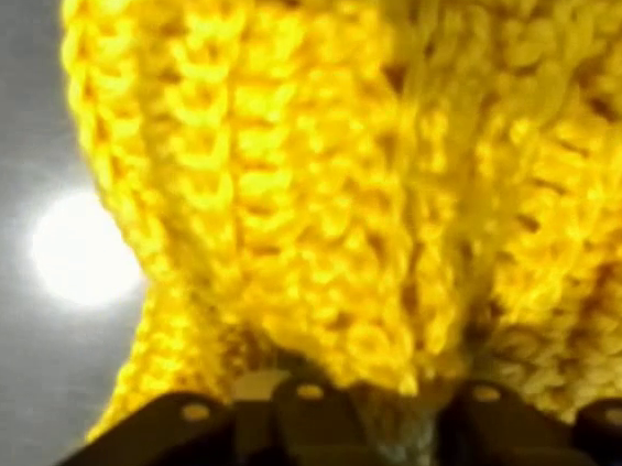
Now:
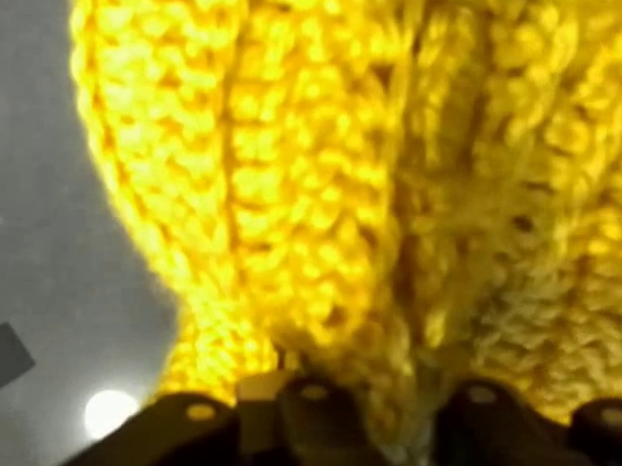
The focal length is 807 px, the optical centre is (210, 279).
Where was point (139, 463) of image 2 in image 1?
on the gripper
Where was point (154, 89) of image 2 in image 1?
moved
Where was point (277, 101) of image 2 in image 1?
moved
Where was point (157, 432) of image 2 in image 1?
on the gripper
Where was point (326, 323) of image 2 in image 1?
moved
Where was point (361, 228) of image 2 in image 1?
moved
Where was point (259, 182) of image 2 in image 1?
moved
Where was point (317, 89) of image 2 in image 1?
moved
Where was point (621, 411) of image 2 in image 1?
on the gripper
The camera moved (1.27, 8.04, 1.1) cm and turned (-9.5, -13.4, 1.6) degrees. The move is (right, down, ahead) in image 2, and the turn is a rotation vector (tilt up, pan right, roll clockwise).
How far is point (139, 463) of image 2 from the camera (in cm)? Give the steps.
Same point in image 1: it moves with the camera, so can't triangulate
Depth ~ 10.8 cm
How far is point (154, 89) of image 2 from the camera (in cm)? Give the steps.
Same point in image 1: it moved, so can't triangulate
Depth ~ 13.7 cm
